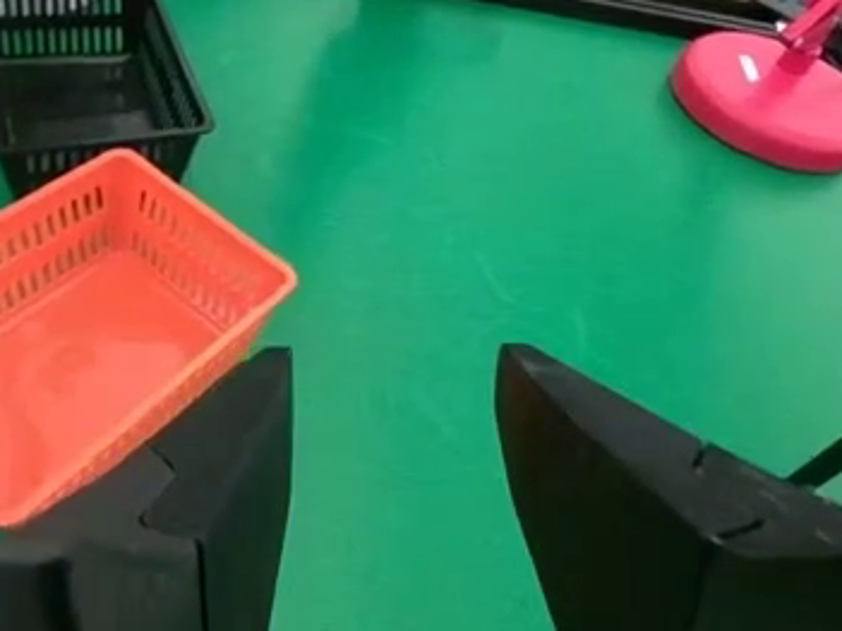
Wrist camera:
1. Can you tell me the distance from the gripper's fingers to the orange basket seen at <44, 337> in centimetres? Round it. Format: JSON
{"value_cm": 27}
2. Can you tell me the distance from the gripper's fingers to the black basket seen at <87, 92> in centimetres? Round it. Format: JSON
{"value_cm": 40}
